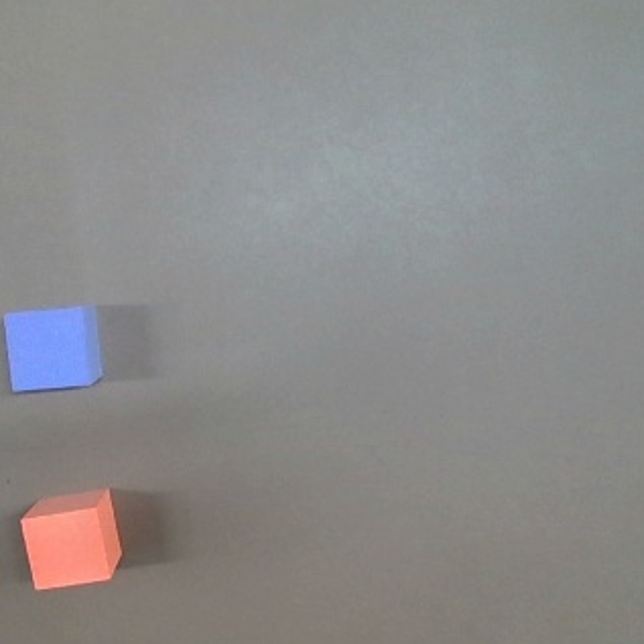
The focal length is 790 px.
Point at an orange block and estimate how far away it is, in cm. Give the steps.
Position in the image: (72, 535)
Endpoints: (27, 548), (117, 532)
Size in the image = √((117 - 27)² + (548 - 532)²) = 91 px
Physical size ≈ 7.2 cm
Distance from the camera = focal length · physical size / size in the image = 790 · 7.2 / 91 = 62.5 cm
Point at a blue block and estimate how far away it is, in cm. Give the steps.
Position in the image: (53, 344)
Endpoints: (9, 353), (98, 345)
Size in the image = √((98 - 9)² + (353 - 345)²) = 89 px
Physical size ≈ 6.7 cm
Distance from the camera = focal length · physical size / size in the image = 790 · 6.7 / 89 = 59.5 cm
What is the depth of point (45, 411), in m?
0.67
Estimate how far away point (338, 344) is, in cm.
65.6
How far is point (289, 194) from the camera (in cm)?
63.6
